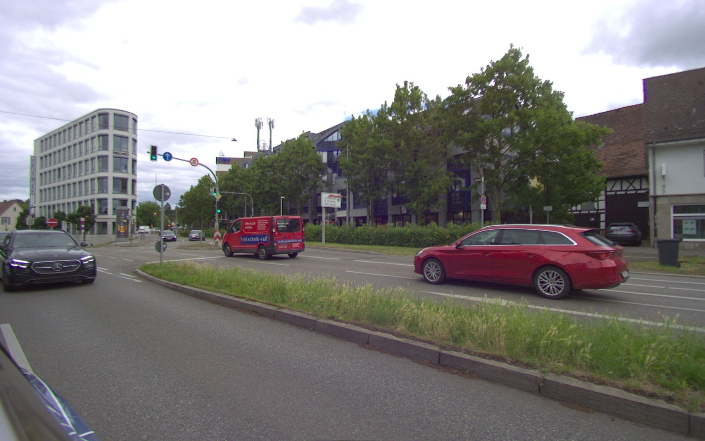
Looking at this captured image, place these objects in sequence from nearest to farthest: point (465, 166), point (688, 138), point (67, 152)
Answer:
point (688, 138) → point (465, 166) → point (67, 152)

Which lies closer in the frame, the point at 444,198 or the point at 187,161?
the point at 187,161

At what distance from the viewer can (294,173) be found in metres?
49.0

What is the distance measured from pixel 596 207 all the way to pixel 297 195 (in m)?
34.8

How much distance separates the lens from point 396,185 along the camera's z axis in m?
33.4

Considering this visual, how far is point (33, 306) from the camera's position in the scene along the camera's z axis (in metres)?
8.01

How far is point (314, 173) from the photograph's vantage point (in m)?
48.0

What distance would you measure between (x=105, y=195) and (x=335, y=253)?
2188 inches

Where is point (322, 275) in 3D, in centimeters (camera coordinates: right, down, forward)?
(-82, 179, 1208)

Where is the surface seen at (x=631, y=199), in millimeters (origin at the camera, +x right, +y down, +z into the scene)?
(27215, -1890, 35086)

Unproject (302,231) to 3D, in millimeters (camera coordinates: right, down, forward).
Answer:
(-1953, 519, 15901)

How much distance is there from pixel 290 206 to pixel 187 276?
171ft

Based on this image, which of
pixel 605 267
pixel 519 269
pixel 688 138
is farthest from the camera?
pixel 688 138

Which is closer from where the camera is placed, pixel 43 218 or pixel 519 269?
pixel 519 269

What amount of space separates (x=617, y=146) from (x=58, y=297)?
46.1m

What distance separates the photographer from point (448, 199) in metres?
35.7

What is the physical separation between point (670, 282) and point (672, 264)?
0.31 m

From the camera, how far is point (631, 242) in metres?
6.39

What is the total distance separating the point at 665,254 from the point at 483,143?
786 inches

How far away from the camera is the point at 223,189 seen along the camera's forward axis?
70190 mm

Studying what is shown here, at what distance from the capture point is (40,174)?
78.0 meters

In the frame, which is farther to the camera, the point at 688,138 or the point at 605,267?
the point at 688,138

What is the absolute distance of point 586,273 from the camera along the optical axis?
6.68m
